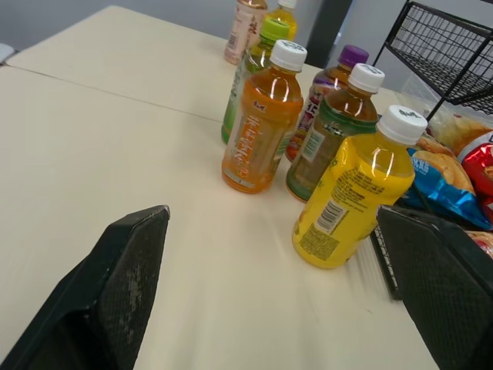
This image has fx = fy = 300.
Input: To bring the green-capped bottle to the white cap at (403, 125), is the motion to the right or to the left in the image?
Output: Right.
Input: Would the gripper, opening to 3 in, be too small for the white cap at (403, 125)? (Y/N)
Output: N.
Input: Does moving the green-capped bottle to where the white cap at (403, 125) is mean moving it farther from the camera or closer to the camera?
Output: Closer.
Input: which way does the white cap at (403, 125) move in the image to get to the green-capped bottle, up or down?
Output: Up.
